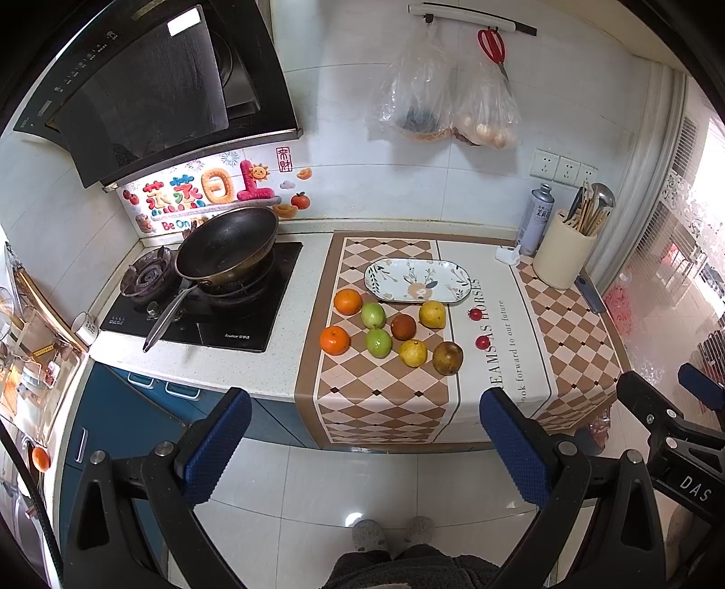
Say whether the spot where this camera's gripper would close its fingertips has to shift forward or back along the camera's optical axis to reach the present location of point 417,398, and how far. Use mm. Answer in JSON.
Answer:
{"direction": "forward", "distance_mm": 388}

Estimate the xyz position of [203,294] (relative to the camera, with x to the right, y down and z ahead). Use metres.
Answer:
(-0.471, -0.038, 0.714)

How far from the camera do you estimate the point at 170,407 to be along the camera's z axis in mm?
863

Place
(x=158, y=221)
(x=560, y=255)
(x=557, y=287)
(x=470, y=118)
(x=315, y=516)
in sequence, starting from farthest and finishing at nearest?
(x=315, y=516)
(x=158, y=221)
(x=557, y=287)
(x=560, y=255)
(x=470, y=118)

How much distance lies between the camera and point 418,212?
825 millimetres

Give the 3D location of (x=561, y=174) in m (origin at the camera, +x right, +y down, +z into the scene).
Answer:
(0.614, -0.416, 0.630)

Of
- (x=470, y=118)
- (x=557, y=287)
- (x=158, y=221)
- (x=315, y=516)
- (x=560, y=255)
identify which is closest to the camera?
(x=470, y=118)

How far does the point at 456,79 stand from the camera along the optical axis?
480 millimetres

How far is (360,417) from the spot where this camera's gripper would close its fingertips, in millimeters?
472

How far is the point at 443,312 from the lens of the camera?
60.1 centimetres

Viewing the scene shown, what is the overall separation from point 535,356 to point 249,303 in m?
0.73

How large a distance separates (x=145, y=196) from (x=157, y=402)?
2.725 ft

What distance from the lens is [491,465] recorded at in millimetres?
1058

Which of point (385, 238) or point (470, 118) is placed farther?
point (385, 238)

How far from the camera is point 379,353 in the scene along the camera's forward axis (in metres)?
0.57

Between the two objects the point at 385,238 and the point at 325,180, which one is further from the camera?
the point at 385,238

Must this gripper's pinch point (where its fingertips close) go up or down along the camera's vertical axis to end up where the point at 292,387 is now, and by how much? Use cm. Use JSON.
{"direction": "down", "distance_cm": 12.9}

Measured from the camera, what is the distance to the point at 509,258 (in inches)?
30.27

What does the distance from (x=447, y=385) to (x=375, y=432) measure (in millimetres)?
226

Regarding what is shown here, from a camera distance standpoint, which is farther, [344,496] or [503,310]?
[344,496]

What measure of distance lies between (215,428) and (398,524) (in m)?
1.23

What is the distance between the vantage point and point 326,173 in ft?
2.43

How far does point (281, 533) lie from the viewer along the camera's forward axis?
87.7 cm

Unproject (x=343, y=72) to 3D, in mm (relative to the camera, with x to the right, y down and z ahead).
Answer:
(-52, -581, 504)

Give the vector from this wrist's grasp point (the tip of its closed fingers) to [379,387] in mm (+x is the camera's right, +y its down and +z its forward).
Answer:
(30, 124, 409)

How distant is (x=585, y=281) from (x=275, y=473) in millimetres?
1477

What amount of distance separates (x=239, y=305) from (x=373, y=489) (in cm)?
94.4
